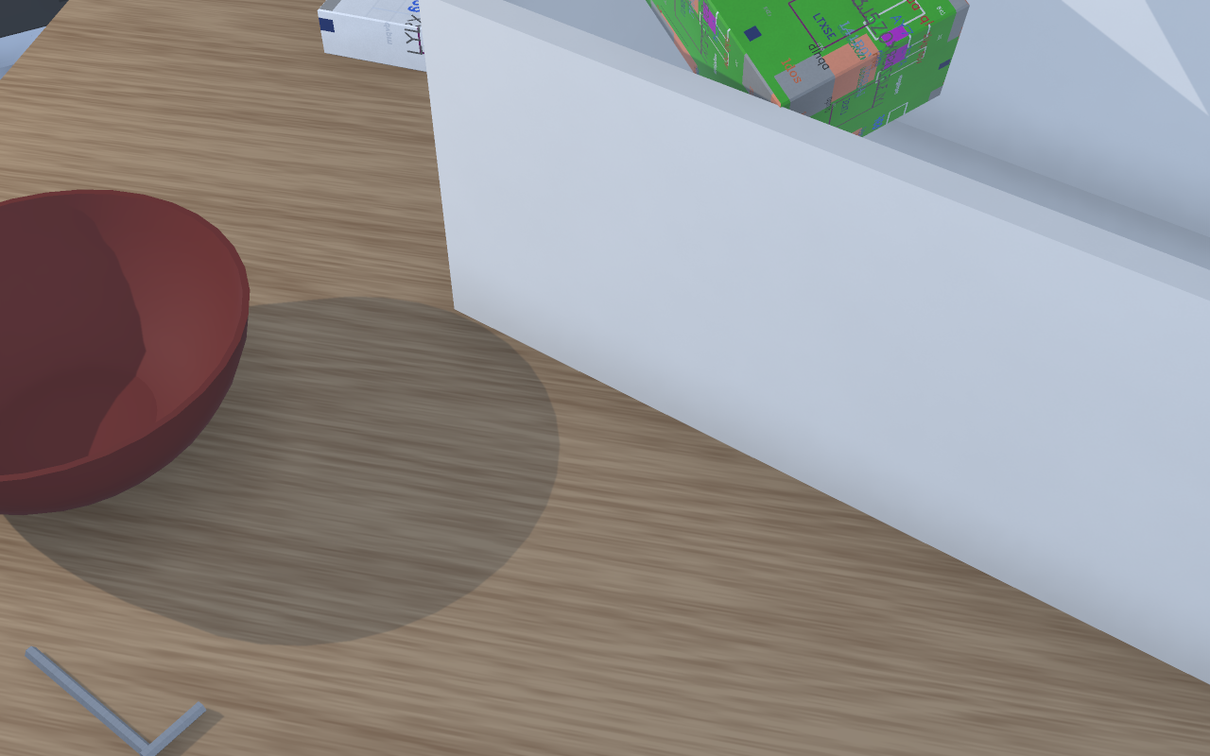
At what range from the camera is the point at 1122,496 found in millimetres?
532

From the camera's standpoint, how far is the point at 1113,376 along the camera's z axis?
50.2 centimetres

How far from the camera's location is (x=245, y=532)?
0.621 m

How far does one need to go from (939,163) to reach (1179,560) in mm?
305

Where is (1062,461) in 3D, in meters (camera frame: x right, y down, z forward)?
(0.163, 0.030, 0.539)

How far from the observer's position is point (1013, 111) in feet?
2.494

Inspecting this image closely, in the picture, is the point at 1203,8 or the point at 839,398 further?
the point at 1203,8

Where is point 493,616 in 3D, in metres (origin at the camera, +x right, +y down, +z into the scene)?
(-0.043, 0.093, 0.590)

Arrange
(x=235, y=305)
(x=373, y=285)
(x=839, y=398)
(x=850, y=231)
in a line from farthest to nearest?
1. (x=373, y=285)
2. (x=235, y=305)
3. (x=839, y=398)
4. (x=850, y=231)

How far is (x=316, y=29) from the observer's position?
88.3 centimetres

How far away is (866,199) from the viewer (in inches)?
20.44

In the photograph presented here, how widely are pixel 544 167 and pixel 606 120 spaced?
4.8 cm

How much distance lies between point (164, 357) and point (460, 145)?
0.170 meters

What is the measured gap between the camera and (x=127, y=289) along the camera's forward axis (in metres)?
0.689

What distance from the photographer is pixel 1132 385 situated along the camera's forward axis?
499 millimetres

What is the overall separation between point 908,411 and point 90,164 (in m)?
0.464

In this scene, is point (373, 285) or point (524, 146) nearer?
point (524, 146)
